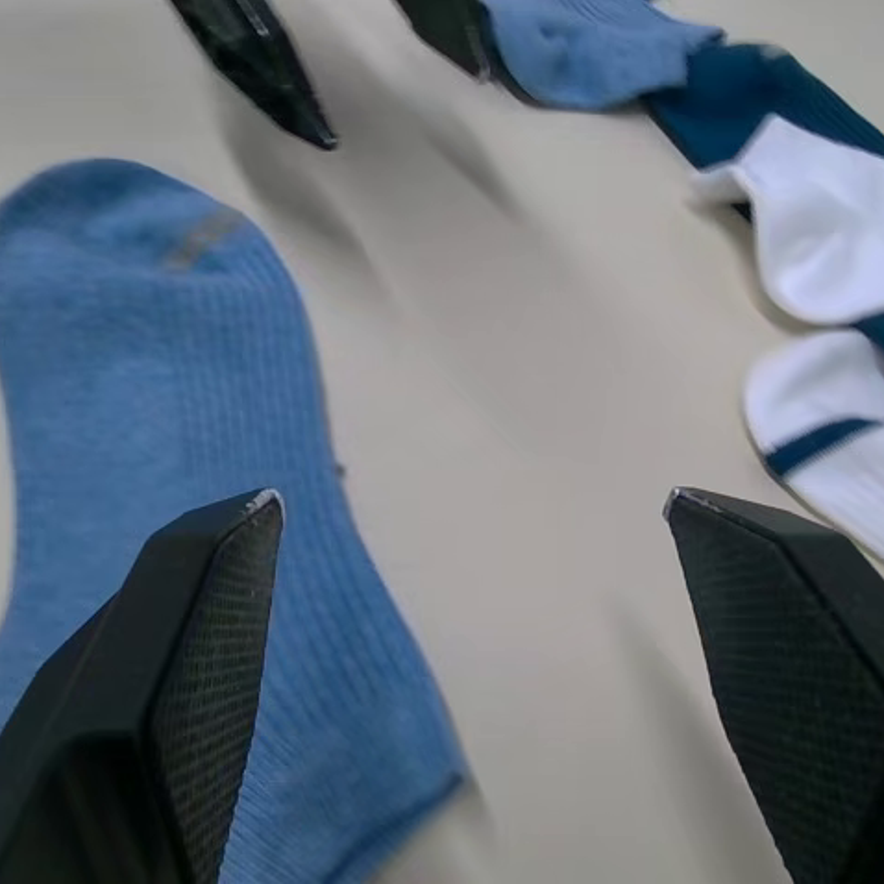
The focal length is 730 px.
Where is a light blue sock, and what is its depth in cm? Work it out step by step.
Position in the image: (581, 52)
Edge pixels: (500, 53), (690, 53)
Apparent size = 690 - 500 = 190 px
Physical size ≈ 7.6 cm
Distance from the camera = focal length × physical size / apparent size = 730 × 7.6 / 190 = 29.2 cm
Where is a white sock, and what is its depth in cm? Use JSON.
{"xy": [866, 235], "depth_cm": 23.1}
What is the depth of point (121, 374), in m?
0.185
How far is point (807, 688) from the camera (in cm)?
6.9
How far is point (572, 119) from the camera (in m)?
0.281
